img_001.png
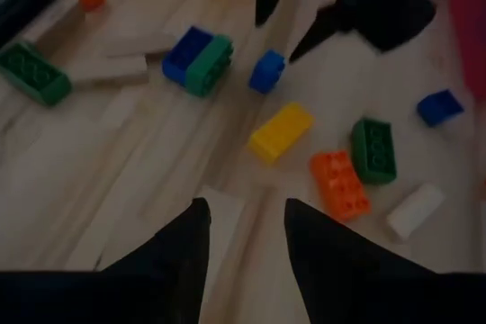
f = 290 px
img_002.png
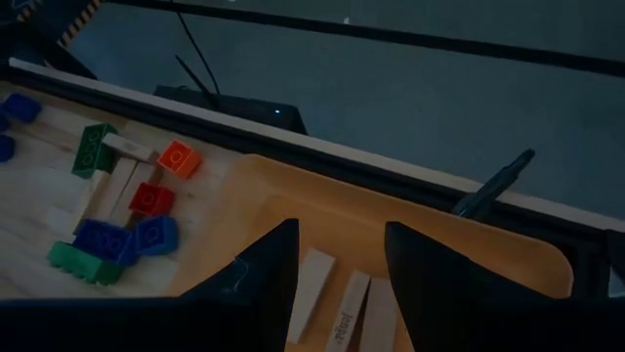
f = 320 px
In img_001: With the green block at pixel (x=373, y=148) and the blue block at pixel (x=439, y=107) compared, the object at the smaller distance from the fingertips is the green block.
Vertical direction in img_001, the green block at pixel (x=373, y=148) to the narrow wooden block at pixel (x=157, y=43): up.
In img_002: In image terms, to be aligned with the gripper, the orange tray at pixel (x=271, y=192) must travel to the right.
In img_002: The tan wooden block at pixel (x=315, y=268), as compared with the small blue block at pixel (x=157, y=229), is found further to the right in the image.
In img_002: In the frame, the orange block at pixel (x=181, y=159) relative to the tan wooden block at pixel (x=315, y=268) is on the left.
